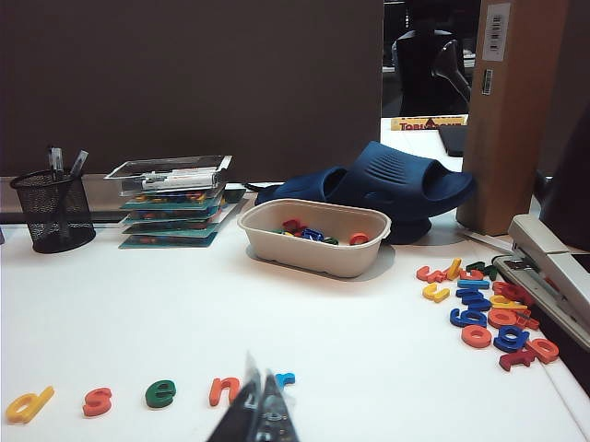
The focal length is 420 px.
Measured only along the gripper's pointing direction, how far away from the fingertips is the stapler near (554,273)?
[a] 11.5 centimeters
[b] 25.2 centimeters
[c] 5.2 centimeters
b

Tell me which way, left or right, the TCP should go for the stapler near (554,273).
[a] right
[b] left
a

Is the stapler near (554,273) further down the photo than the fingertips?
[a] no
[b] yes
a

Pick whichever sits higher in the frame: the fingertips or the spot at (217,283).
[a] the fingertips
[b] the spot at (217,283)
b

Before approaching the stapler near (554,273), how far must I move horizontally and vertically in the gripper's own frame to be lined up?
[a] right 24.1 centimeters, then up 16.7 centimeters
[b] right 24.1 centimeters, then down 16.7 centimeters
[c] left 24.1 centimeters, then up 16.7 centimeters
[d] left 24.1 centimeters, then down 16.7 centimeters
b

